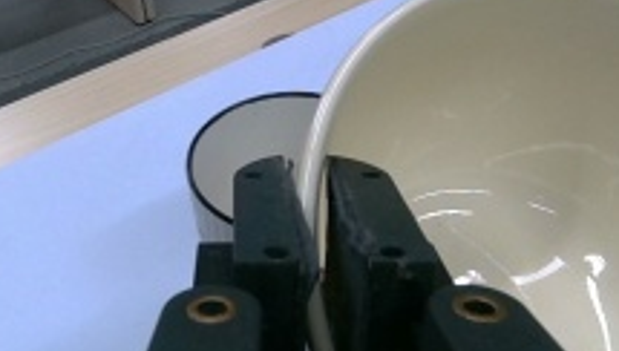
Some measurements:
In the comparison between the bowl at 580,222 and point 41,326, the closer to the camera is the bowl at 580,222.
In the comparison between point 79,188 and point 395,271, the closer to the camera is point 395,271.
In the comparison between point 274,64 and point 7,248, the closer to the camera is point 7,248.
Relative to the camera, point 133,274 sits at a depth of 33 centimetres.
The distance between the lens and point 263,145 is 29 centimetres.
